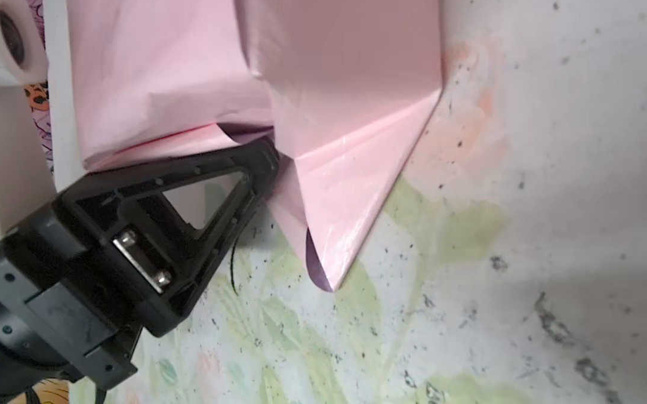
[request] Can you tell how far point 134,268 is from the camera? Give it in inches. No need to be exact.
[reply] 6 inches.
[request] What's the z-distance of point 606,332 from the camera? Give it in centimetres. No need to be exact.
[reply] 10 centimetres.
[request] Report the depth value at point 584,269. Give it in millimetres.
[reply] 103 millimetres.
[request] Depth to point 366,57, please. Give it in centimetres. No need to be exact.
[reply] 11 centimetres.
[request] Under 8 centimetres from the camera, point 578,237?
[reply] No.
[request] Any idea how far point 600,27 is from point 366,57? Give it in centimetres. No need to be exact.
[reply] 6 centimetres.
